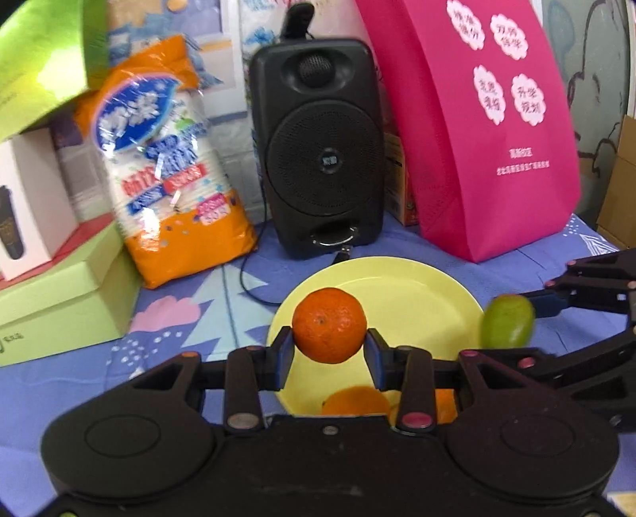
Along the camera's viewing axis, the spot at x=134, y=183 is 25 cm out.
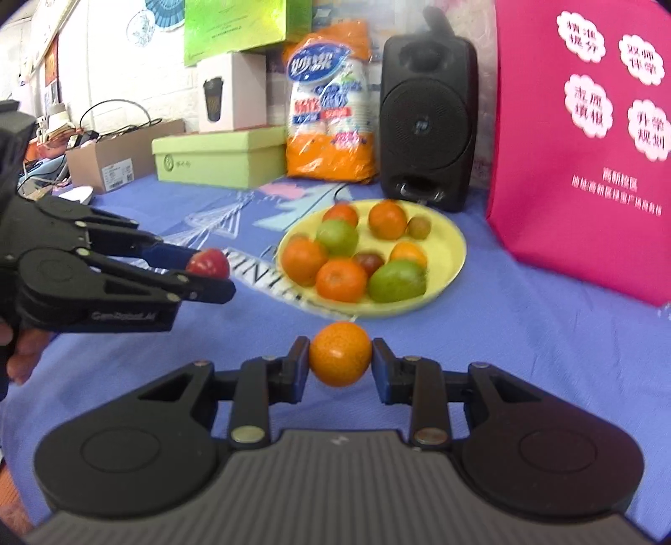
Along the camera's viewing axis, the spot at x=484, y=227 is 34 cm out.
